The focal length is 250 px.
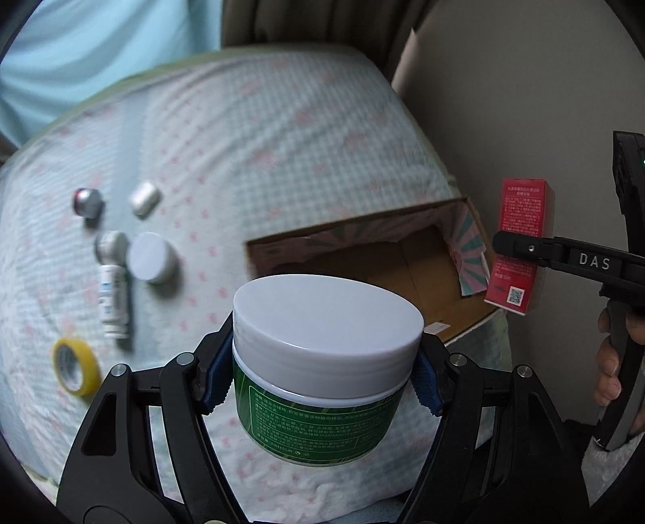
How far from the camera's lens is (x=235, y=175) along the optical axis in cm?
36.8

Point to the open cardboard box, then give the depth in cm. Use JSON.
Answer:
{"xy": [407, 258], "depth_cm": 37.2}

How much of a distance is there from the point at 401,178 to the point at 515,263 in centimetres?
30.6

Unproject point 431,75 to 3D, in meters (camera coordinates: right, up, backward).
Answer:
(0.328, 0.515, -0.552)

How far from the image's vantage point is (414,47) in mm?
548

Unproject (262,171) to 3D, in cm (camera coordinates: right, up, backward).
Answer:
(-9.6, 12.3, -37.8)

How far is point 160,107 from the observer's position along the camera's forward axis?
0.380 m

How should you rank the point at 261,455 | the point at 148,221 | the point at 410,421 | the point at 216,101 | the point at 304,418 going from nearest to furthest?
1. the point at 304,418
2. the point at 261,455
3. the point at 410,421
4. the point at 148,221
5. the point at 216,101

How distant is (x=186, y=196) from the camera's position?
0.345m

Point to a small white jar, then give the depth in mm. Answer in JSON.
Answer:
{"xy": [152, 258], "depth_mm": 277}

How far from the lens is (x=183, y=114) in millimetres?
386

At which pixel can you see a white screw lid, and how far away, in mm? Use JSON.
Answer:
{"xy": [323, 363], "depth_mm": 63}

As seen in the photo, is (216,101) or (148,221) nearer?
(148,221)

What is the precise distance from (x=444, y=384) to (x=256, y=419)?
2.65 inches

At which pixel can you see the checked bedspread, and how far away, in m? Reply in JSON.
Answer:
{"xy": [258, 153], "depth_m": 0.386}

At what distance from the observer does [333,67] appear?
1.606 feet

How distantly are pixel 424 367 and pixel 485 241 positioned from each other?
30.0 centimetres

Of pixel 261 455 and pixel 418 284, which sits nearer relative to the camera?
pixel 261 455

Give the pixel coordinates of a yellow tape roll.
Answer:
[75,365]

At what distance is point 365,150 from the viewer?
16.74 inches

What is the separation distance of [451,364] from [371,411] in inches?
1.27

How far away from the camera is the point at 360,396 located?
2.64 inches

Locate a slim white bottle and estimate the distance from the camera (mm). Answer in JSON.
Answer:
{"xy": [114, 290], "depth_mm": 254}
